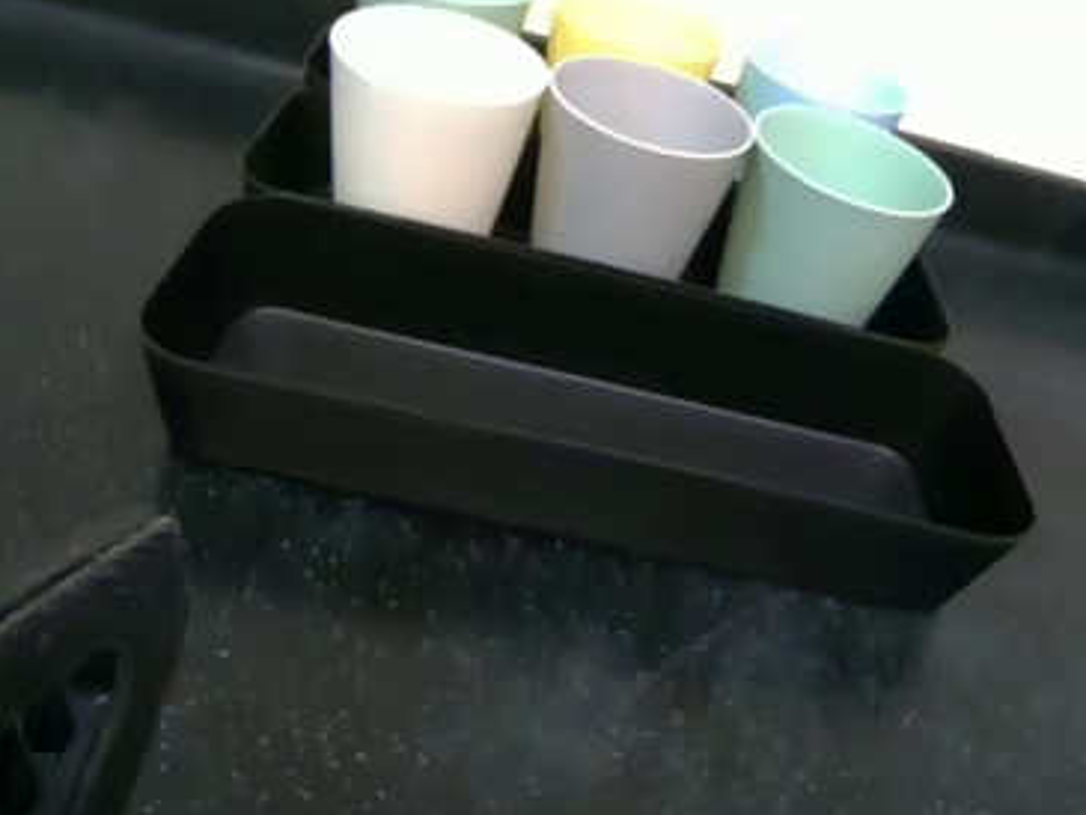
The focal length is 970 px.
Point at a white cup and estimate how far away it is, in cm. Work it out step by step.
Position in the image: (438, 153)
Edge pixels: (332, 92), (524, 136)
Apparent size = √((524 − 332)² + (136 − 92)²) = 197 px
Actual size ≈ 6.9 cm
Distance = focal length × actual size ÷ apparent size = 970 × 6.9 ÷ 197 = 34.0 cm
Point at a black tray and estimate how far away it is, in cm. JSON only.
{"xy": [483, 298], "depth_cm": 33.9}
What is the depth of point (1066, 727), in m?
0.29
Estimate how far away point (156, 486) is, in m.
0.27
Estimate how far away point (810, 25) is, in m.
0.51
